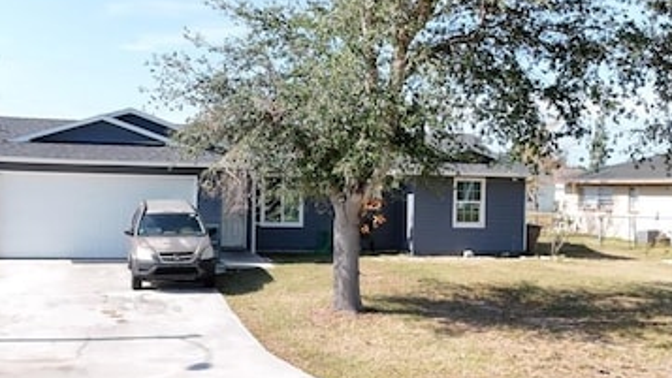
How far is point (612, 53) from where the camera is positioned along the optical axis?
1175cm

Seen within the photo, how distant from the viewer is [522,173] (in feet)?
73.6

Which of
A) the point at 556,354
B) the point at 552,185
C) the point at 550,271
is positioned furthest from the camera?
the point at 552,185

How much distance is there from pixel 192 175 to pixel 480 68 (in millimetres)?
9766

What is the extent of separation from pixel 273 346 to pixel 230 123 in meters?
3.48

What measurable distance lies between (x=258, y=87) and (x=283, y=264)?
301 inches

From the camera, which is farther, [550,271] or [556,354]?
[550,271]

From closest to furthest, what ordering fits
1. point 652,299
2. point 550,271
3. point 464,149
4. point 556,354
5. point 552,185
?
point 556,354
point 464,149
point 652,299
point 550,271
point 552,185

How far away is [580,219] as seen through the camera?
35.7 m

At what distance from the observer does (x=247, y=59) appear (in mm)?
12080

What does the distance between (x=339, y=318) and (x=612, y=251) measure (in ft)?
55.0

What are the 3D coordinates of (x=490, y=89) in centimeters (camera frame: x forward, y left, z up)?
(1200, -235, 152)

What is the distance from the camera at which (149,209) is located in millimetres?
16155

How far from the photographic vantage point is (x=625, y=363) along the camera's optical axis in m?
9.93

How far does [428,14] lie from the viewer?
11387 millimetres

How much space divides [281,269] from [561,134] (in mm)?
7475

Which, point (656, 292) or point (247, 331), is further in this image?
point (656, 292)

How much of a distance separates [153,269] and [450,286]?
240 inches

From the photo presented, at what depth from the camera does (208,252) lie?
15133mm

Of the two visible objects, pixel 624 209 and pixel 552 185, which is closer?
pixel 624 209

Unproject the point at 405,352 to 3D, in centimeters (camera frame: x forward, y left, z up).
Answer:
(1008, -90, -213)

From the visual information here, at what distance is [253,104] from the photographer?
37.9 feet

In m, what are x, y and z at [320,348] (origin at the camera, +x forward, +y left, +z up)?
(10.31, 0.21, -2.14)
